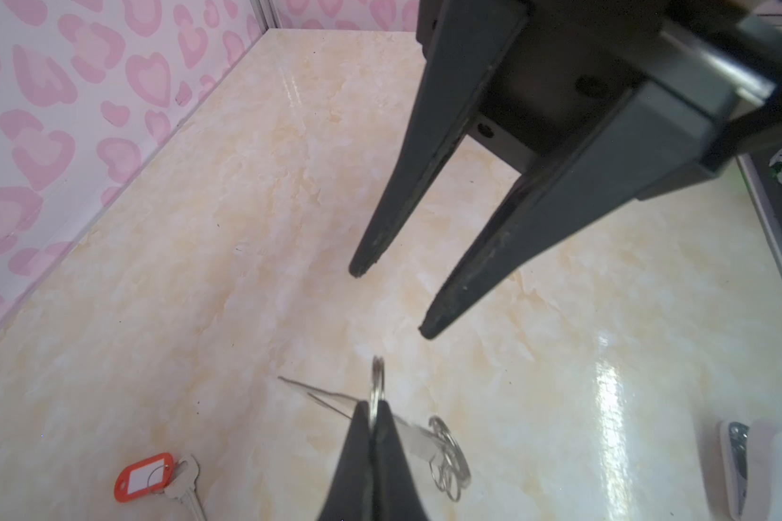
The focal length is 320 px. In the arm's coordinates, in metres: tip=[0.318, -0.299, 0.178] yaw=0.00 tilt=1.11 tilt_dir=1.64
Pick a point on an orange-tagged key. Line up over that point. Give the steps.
Orange-tagged key: pixel (143, 478)
Going straight down, the gripper lands at: (399, 461)
Offset right in the picture ≈ -0.194 m
Offset up in the picture ≈ -0.007 m
Picture right, in the arm's axes = (cos(yaw), sin(yaw)) = (cos(0.00), sin(0.00)) = (1.000, 0.000)
Picture up, in the arm's axes = (-sin(yaw), cos(yaw)) = (0.000, 1.000)
Move = offset right × picture right + offset up × picture up = -0.194 × (1.000, 0.000) + (-0.007) × (0.000, 1.000) = (-0.194, -0.007) m
Goal = tip + move = (0.318, -0.299) + (-0.194, -0.007) = (0.124, -0.306) m
Distance to move = √((-0.194)² + (-0.007)²) = 0.194 m
Lined up before the move (within 0.02 m)? 0.194 ≥ 0.02, so no
